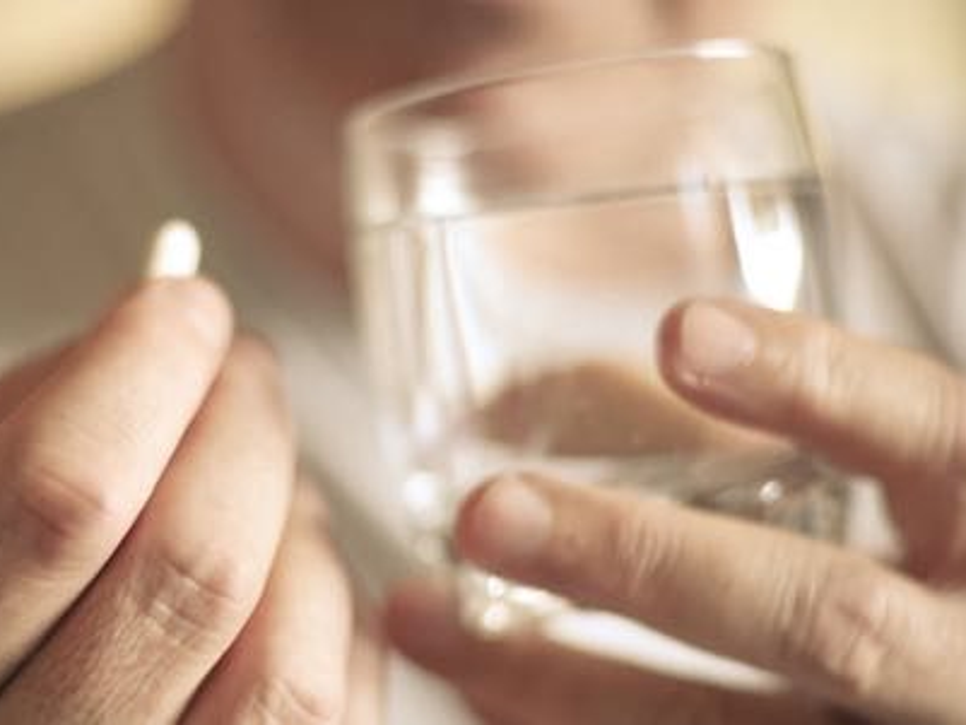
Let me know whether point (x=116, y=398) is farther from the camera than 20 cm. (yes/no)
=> yes
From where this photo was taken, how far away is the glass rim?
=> 32.6 cm
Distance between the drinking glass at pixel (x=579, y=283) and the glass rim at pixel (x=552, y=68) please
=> 3.5 cm
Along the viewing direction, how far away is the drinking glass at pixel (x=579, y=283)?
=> 33.3 cm
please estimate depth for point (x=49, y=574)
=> 30.5 cm
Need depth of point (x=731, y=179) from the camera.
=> 33.4 cm
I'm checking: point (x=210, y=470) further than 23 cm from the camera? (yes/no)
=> yes
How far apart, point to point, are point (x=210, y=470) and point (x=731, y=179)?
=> 9.8 cm
